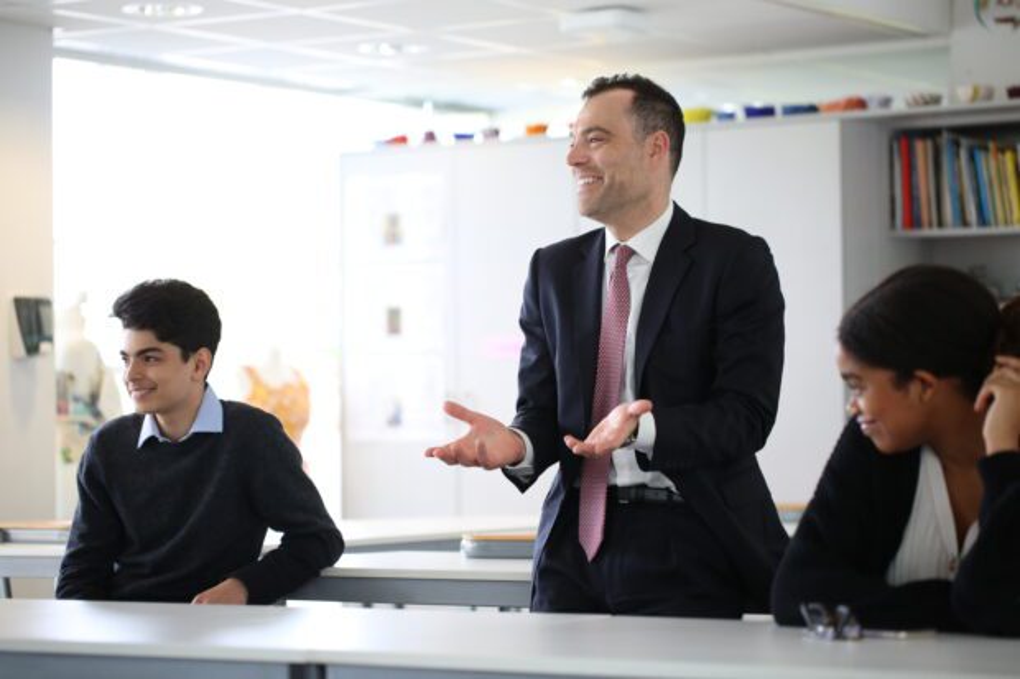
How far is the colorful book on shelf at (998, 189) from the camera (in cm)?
733.2
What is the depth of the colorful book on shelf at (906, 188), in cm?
757.4
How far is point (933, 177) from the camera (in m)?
7.512
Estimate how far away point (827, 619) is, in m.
2.619
